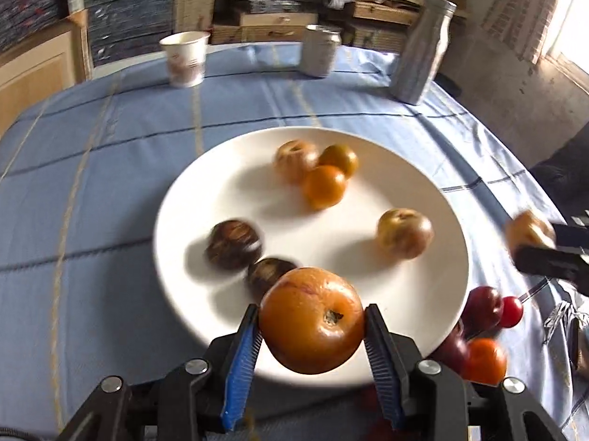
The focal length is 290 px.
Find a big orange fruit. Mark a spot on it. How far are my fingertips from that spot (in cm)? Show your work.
Where the fingertips would meet: pixel (311, 316), depth: about 13.1 cm
Big orange fruit: pixel (312, 312), depth: about 10.3 cm
Ahead = object depth - fingertip depth = 10.3 - 13.1 = -2.8 cm
Right of the fingertips: about 0.0 cm
Down from the fingertips: about -0.9 cm
Distance = sqrt(ahead^2 + right^2 + down^2) = sqrt((-2.8)^2 + 0.0^2 + (-0.9)^2) = 2.9 cm
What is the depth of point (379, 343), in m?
0.094
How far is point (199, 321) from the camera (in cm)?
16.3
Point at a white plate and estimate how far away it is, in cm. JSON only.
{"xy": [419, 295], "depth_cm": 21.9}
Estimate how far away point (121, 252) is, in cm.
21.8
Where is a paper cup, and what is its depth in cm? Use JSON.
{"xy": [186, 49], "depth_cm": 33.2}
